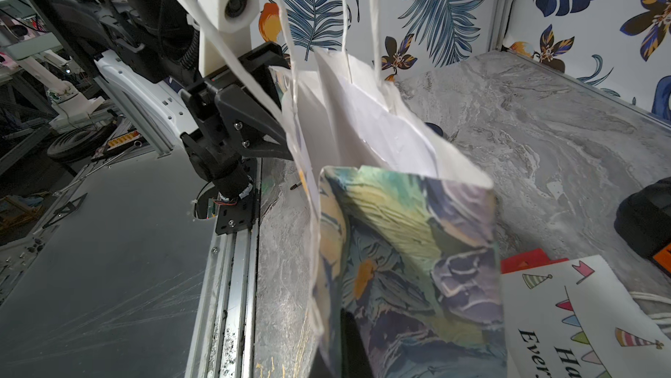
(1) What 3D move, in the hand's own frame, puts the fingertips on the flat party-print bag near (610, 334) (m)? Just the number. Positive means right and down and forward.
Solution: [+0.26, +0.14, +0.10]
